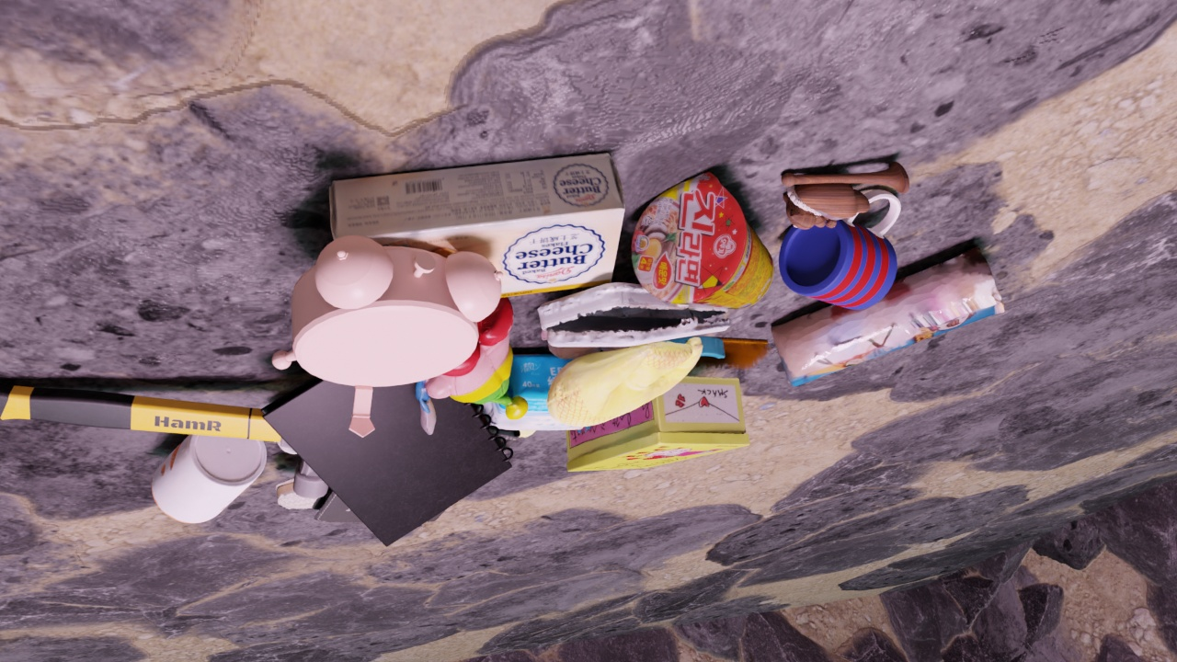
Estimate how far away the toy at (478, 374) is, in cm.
78.1
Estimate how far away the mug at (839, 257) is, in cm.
76.0
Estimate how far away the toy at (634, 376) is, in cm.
80.1
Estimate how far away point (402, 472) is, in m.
0.837
